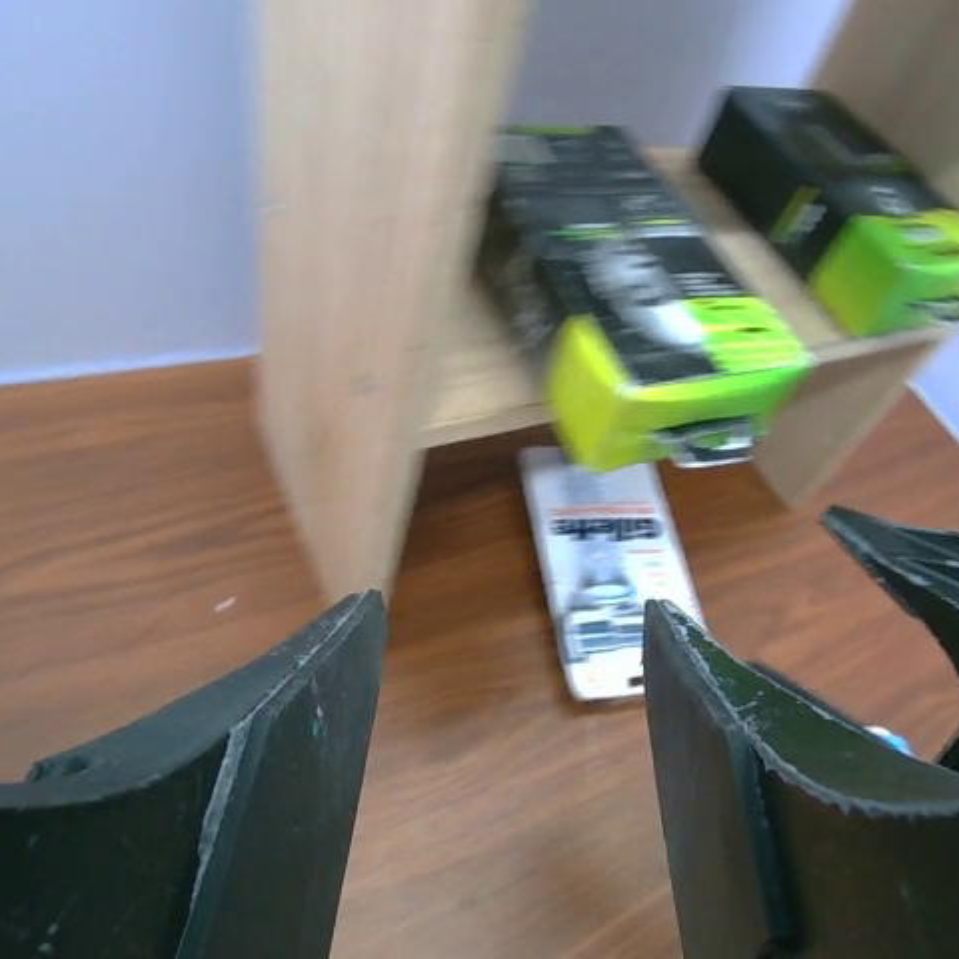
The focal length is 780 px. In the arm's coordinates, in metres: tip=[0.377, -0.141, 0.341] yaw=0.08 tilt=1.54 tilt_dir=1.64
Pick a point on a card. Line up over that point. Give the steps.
Card: pixel (602, 570)
Spot straight below the gripper: (365, 934)
Offset right in the picture ~ 0.130 m
Offset up in the picture ~ 0.226 m
Picture right, in the arm's axes = (cos(yaw), sin(yaw)) = (cos(0.08), sin(0.08)) = (0.997, 0.080)
Picture up, in the arm's axes = (-sin(yaw), cos(yaw)) = (-0.080, 0.997)
Move = offset right * picture right + offset up * picture up = 0.130 * (0.997, 0.080) + 0.226 * (-0.080, 0.997) = (0.112, 0.236) m
Target = tip + move = (0.377, -0.141) + (0.112, 0.236) = (0.489, 0.095) m
Length of the move = sqrt(0.112**2 + 0.236**2) = 0.261 m
Already lined up (within 0.02 m)? 0.261 >= 0.02, so no
